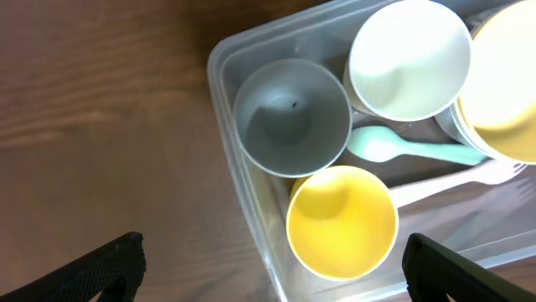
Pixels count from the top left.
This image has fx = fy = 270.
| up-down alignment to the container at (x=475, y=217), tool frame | 10.5 cm down. |
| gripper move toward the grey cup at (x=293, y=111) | 1.9 cm right; 0.3 cm up; 14.2 cm forward. |
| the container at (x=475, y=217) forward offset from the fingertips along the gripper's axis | 14.2 cm. |
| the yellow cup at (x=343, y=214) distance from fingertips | 12.9 cm. |
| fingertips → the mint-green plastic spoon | 18.9 cm. |
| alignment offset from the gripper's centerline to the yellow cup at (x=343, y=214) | 5.7 cm right; 6.4 cm down. |
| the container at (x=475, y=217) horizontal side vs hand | Right. |
